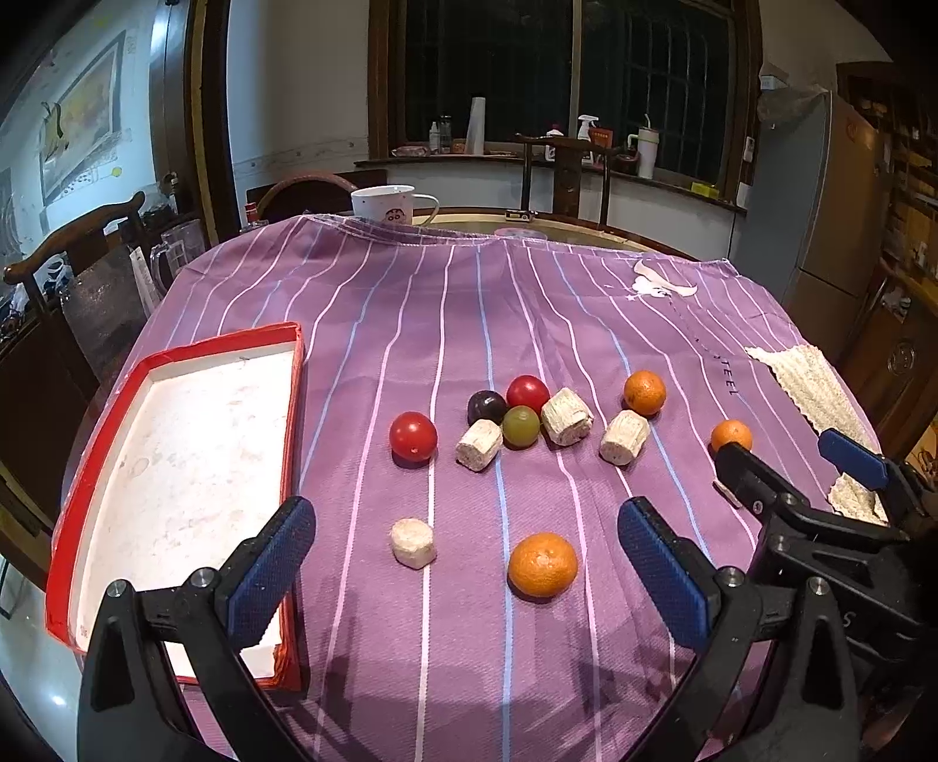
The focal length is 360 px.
Suppose the green fruit at (520, 427) and the white mug traded spots. Would the green fruit at (520, 427) then be farther from the camera than the white mug?
A: yes
B: no
A: yes

A robot ignoring depth compares the image sizes of the white mug and the red tomato at (414, 437). Would it overestimate or underestimate the true size of the red tomato at (414, 437) relative to the white mug?
A: overestimate
B: underestimate
A: overestimate

If this image were displayed mirrored, would the part of the empty red-rimmed tray at (176, 358) show up on the right or left half?
A: left
B: right
B: right

